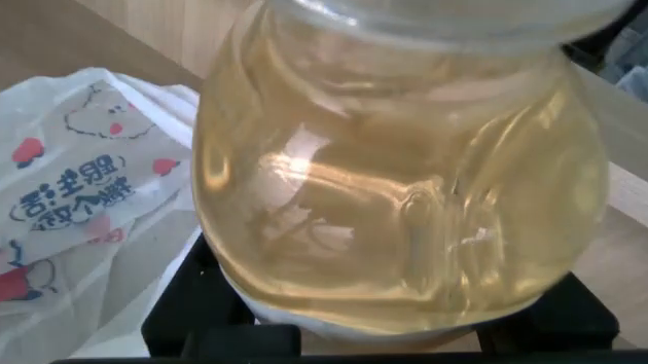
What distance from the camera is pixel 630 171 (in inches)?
8.35

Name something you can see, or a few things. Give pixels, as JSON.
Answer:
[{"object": "bottle", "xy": [395, 192]}]

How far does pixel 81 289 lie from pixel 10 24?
41.7cm

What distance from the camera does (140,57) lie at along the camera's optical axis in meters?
0.496

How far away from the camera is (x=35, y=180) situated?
0.294 metres

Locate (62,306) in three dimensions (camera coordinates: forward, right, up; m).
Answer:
(0.272, -0.217, -0.104)

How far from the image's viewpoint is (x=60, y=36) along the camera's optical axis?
46.8 centimetres

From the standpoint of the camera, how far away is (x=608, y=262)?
0.411 metres

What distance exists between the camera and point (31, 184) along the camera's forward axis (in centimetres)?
29.2

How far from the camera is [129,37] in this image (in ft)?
1.690

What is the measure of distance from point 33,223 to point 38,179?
0.040 meters

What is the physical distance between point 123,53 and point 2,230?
1.048 feet

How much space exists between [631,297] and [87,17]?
2.861 feet

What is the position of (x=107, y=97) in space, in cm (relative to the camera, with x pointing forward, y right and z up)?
(30.8, -20.3, 8.0)

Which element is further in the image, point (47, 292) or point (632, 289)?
point (632, 289)

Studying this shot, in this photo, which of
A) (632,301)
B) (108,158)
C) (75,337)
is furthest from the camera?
(632,301)

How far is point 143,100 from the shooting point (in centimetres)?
31.6

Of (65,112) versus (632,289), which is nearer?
(65,112)
